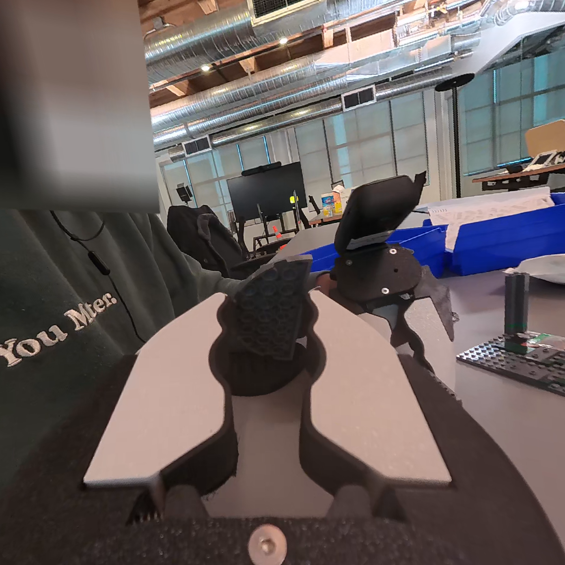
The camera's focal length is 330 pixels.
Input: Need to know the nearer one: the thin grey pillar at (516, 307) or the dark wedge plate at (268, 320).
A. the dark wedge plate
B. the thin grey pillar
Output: A.
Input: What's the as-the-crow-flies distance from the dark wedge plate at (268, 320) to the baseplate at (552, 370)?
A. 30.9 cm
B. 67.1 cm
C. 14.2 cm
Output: A.
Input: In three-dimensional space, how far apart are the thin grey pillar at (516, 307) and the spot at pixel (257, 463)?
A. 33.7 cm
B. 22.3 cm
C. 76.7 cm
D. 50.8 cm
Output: A.
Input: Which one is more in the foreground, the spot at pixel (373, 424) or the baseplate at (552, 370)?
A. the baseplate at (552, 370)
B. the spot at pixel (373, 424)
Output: B.
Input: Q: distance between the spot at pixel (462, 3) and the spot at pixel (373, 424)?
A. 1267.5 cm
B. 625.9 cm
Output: B.
